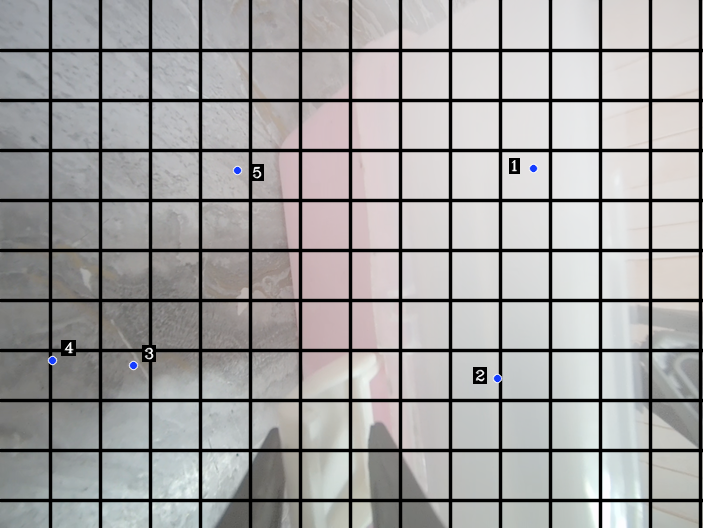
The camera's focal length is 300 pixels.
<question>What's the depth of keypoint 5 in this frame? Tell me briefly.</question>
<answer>The camera sees keypoint 5 at a depth of 14.5 centimeters.</answer>
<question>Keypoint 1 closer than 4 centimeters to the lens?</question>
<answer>no</answer>
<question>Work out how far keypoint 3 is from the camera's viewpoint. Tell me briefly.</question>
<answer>Keypoint 3 appears at a camera distance of 10.8 centimeters.</answer>
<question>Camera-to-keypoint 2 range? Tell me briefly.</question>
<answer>Keypoint 2 is at a depth of 9.4 centimeters.</answer>
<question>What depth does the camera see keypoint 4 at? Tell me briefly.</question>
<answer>The distance from the camera to keypoint 4 is 9.1 centimeters.</answer>
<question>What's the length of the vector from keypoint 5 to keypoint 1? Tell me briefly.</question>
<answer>The vector from keypoint 5 to keypoint 1 has a length of 12.4 centimeters.</answer>
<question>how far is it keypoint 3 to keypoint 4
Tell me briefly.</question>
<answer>Measured point to point, keypoint 3 and keypoint 4 are 2.4 centimeters apart.</answer>
